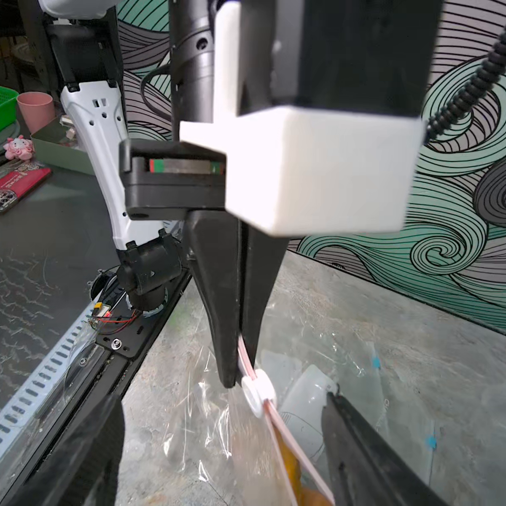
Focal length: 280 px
Measured against the claw, the white slider seen at (x=258, y=394) lies right.
